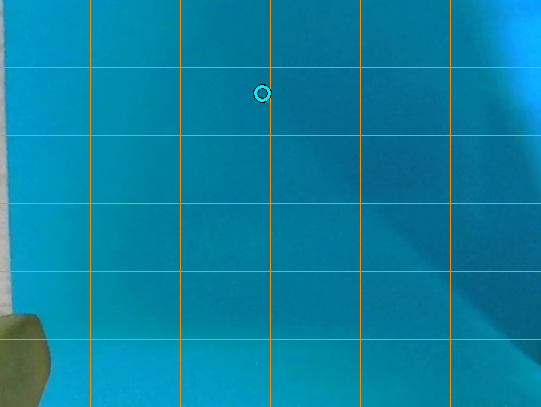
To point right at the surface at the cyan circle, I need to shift 1 centimeter left and 4 centimeters up.
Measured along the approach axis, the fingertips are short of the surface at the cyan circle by 3 centimeters.
